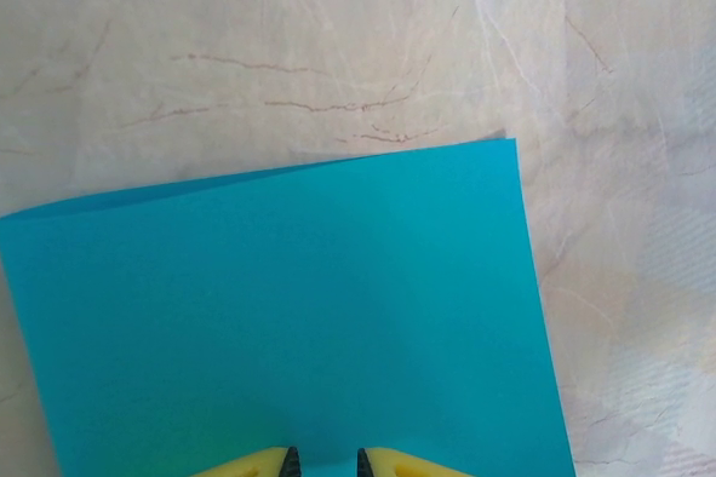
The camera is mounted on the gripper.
From the current fingertip position, the paper at <293, 328> is reached by moving 0.5 centimetres left, 3.2 centimetres up and 0.0 centimetres back.
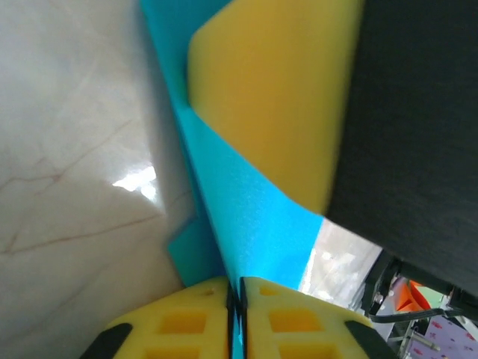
From the current fingertip position, the teal paper at <246, 217> is reached by moving 0.3 centimetres right, 2.1 centimetres up and 1.0 centimetres forward.
